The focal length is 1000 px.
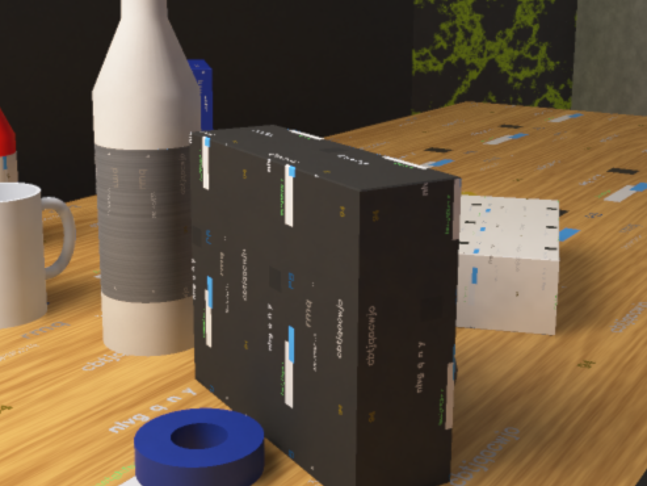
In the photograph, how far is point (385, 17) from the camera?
2.00 meters

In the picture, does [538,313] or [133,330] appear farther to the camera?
[538,313]

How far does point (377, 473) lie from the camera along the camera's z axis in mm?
522

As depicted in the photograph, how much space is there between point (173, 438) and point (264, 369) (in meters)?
0.06

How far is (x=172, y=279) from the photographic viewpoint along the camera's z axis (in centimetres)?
71.1

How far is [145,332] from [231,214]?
160mm

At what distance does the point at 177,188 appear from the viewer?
69.7cm

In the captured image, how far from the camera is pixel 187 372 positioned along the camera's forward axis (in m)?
0.69

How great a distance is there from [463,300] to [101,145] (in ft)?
0.97

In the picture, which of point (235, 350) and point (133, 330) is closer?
point (235, 350)

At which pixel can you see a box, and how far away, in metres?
(328, 304), 0.514 metres

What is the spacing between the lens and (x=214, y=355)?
647 millimetres

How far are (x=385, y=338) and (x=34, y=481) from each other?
20.9cm

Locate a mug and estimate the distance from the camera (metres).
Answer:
(0, 254), 0.757 metres

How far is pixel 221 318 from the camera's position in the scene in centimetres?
63.1

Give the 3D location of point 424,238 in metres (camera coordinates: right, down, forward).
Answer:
(0.050, -0.002, 0.502)

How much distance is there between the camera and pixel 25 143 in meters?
1.28

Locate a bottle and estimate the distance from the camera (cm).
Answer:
(145, 163), 68.3 cm

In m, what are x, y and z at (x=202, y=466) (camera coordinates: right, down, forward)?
(-0.063, 0.116, 0.526)
